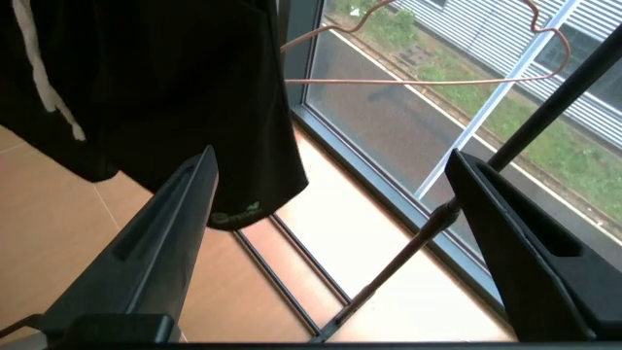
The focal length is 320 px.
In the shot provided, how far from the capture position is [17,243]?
1.08 meters

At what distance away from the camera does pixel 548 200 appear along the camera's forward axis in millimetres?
1018

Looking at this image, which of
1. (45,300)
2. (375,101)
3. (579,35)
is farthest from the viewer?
(375,101)

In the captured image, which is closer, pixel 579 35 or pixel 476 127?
pixel 579 35

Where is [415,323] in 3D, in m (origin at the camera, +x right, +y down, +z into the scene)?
(0.386, 0.535, 1.135)

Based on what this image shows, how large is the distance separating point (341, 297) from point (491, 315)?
57.0 cm

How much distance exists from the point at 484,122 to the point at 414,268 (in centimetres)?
60.8

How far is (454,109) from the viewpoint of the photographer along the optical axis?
108.1 centimetres

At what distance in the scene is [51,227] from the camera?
3.749ft

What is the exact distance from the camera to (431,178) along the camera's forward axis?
4.351 ft

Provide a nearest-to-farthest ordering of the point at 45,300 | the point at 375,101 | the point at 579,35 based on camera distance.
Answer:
the point at 579,35
the point at 45,300
the point at 375,101

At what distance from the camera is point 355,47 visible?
4.042ft

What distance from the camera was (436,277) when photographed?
1.23m

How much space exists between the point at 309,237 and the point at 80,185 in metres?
0.96

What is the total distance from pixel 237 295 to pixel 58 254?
0.64 meters

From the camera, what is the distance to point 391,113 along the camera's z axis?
1299 millimetres

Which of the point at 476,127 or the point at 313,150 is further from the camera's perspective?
the point at 313,150

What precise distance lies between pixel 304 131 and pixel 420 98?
2.022 feet

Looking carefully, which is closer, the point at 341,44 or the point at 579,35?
the point at 579,35

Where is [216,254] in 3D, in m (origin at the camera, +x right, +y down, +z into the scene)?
(-0.357, 0.302, 1.209)

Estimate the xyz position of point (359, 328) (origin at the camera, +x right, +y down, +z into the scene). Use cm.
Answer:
(17.7, 54.0, 111.1)

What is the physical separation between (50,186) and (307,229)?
104.8cm

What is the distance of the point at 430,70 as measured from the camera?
1059 millimetres
